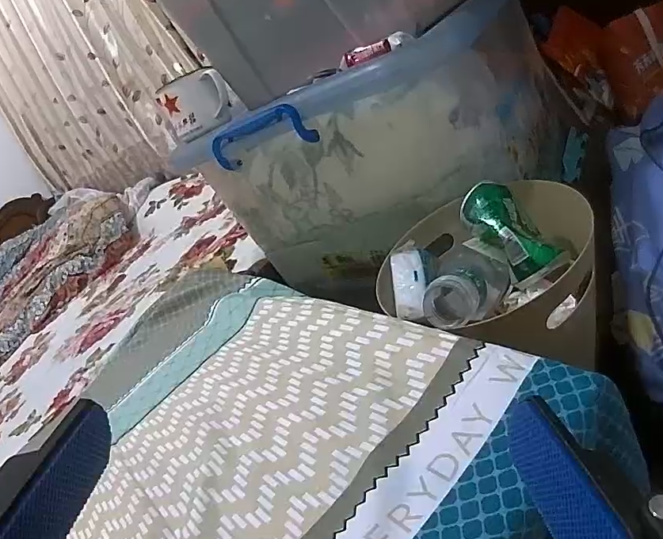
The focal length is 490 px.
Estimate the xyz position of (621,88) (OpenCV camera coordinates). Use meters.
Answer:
(0.657, -0.406, 0.905)

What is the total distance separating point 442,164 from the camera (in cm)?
51.8

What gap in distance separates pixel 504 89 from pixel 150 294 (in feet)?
2.718

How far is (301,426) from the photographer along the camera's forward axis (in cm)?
34.5

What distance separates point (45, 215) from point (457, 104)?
8.199ft

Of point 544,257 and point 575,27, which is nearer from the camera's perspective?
point 544,257

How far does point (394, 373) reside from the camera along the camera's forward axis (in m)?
0.344

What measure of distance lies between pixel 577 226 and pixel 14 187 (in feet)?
8.902

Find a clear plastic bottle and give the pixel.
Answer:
(456, 292)

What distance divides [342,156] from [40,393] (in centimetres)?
85.8

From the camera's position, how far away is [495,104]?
0.548 metres

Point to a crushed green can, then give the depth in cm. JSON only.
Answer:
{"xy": [508, 224], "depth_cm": 40.1}

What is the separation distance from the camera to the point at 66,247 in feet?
5.274

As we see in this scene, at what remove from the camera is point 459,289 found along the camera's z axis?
36.9 centimetres

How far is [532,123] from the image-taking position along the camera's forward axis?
0.672 metres

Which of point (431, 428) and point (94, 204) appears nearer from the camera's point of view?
point (431, 428)

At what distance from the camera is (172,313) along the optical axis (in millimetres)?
675

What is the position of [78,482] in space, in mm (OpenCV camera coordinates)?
(-57, 48, 92)

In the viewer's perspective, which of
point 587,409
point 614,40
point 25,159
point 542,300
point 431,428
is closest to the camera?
point 587,409

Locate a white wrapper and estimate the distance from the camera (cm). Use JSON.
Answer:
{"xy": [409, 280], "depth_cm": 43.4}
